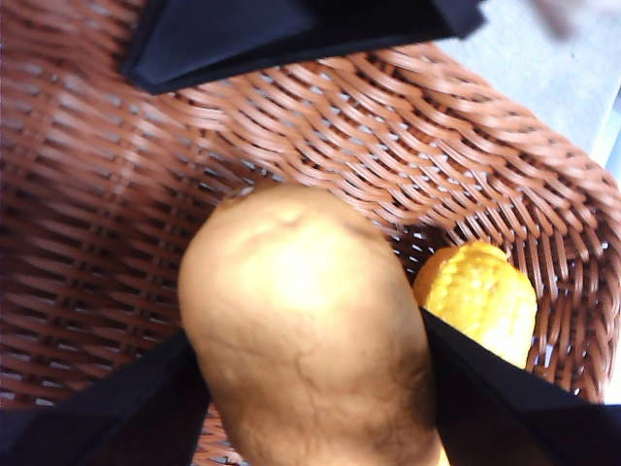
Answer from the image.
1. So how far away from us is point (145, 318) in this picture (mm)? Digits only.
166
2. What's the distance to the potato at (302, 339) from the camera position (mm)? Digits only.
89
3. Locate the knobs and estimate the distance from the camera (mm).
Not visible
